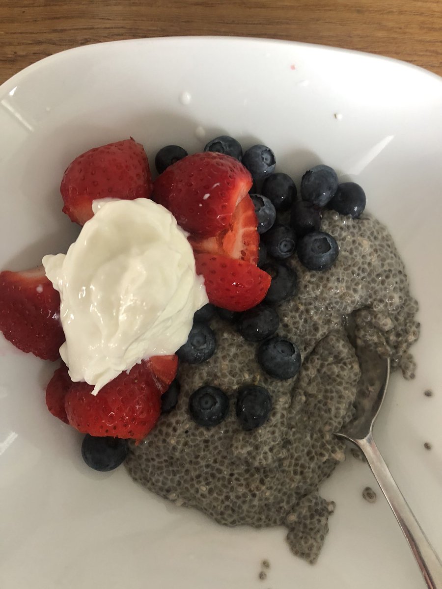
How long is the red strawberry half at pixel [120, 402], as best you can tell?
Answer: About 3.6 cm
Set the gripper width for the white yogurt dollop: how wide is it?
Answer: About 4.5 cm
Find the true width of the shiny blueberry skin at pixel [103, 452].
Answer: About 1.5 cm
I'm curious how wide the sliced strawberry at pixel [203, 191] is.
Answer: About 3.0 cm
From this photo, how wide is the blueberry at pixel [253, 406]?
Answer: About 1.5 cm
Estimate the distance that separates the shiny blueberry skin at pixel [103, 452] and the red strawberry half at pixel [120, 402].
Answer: About 1.9 cm
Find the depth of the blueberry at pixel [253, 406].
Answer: About 20.0 cm
